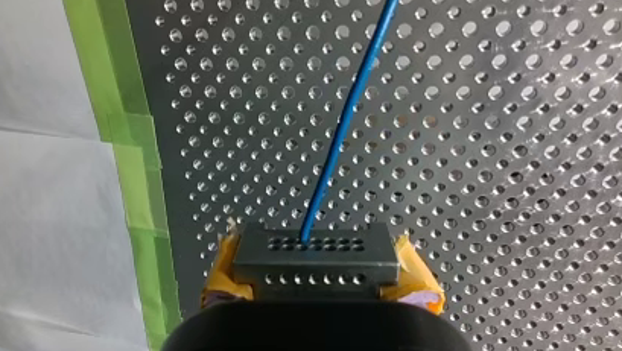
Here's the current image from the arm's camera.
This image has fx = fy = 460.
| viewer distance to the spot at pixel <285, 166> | 36 cm |
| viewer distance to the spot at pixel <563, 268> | 34 cm |
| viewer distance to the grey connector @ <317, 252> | 12 cm |
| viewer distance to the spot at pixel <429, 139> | 32 cm |
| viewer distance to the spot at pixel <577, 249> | 34 cm |
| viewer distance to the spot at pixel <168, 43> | 33 cm |
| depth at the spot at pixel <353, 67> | 31 cm |
